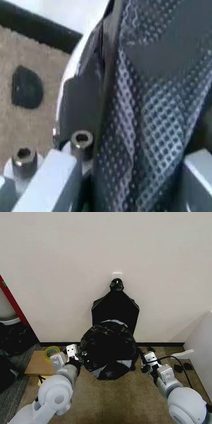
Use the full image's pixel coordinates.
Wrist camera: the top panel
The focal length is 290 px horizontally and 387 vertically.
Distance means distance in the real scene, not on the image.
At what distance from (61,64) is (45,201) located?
49.7 centimetres

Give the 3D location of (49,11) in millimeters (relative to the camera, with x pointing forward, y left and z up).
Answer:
(492, 100, 126)

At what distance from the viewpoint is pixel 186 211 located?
8.3cm

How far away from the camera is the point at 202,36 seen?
76 millimetres

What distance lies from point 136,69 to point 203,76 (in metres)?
0.018

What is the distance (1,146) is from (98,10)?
0.784ft

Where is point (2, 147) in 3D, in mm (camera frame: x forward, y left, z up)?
(462, 171, -51)

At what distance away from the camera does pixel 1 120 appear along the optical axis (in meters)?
0.472

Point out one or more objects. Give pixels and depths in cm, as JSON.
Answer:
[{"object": "bag", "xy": [169, 34], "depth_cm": 7.5}]

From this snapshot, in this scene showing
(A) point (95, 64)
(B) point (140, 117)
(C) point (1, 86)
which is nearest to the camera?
(B) point (140, 117)

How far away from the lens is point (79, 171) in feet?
0.284

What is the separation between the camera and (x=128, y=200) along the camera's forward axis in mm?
79

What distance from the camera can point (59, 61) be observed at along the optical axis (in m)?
0.556

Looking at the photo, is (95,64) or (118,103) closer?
(118,103)

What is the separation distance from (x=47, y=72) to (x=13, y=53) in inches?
2.76

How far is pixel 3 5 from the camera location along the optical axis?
47.8 centimetres

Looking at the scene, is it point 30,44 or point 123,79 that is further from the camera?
point 30,44

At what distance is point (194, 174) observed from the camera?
0.078 meters
